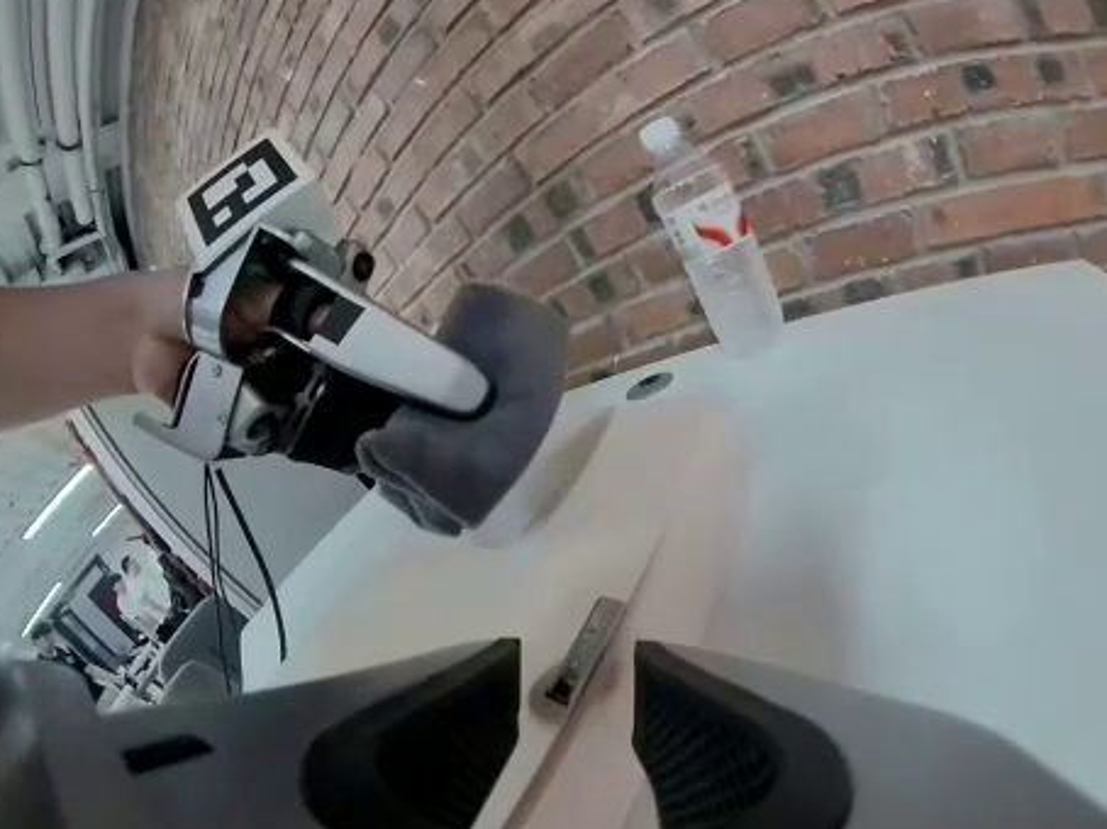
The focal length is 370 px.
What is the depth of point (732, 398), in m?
0.299
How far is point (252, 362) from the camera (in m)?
0.142
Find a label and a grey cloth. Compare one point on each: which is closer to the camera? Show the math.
Label: pixel (710, 223), depth ≈ 26.3 cm
Grey cloth: pixel (447, 471), depth ≈ 15.4 cm
Depths: 15.4 < 26.3
Closer to the camera: grey cloth
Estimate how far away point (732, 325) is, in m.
0.321
